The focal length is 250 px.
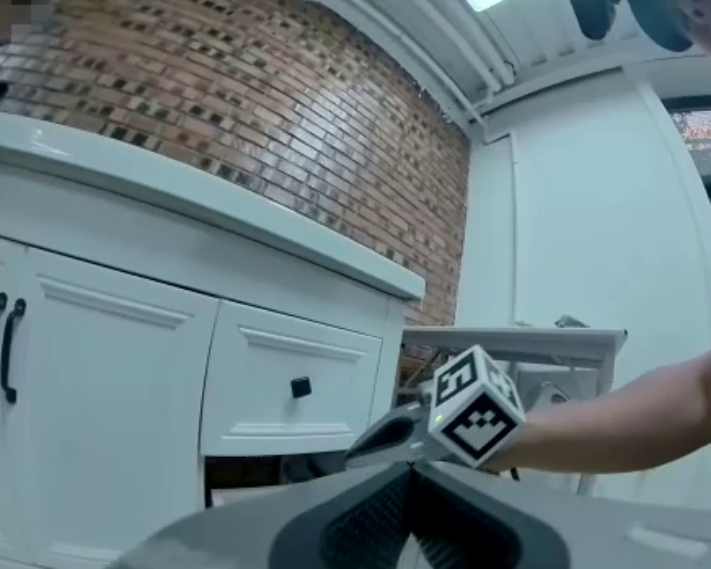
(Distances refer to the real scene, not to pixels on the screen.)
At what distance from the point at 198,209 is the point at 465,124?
2125 mm

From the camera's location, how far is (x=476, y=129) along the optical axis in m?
1.721

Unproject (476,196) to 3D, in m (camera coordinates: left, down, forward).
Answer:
(-0.783, -0.617, 1.518)

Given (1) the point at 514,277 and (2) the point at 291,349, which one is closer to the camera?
(2) the point at 291,349

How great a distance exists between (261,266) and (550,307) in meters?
1.186

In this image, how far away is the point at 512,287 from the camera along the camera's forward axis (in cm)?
112.2

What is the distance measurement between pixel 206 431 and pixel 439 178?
157.4cm

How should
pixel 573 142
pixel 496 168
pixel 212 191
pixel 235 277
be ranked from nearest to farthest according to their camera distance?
pixel 212 191, pixel 235 277, pixel 573 142, pixel 496 168

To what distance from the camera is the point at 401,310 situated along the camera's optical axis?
1.672 feet

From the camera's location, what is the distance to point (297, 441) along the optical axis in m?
0.350

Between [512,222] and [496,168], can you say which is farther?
[496,168]

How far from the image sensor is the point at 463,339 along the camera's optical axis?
0.676 metres

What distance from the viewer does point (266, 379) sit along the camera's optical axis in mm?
348

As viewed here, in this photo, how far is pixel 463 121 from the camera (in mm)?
1728

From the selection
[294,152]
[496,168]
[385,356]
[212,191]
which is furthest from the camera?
[496,168]

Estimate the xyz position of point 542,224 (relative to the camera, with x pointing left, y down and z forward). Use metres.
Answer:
(-0.966, -0.365, 1.095)

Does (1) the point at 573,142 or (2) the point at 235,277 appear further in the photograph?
(1) the point at 573,142

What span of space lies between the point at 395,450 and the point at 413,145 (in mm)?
1490

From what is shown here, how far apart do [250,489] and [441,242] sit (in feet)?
4.460

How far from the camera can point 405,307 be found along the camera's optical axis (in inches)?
20.30

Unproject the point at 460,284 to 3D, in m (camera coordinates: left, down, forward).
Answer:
(-0.625, -0.014, 1.397)

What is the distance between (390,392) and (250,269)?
0.344 meters

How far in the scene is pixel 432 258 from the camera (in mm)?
1298
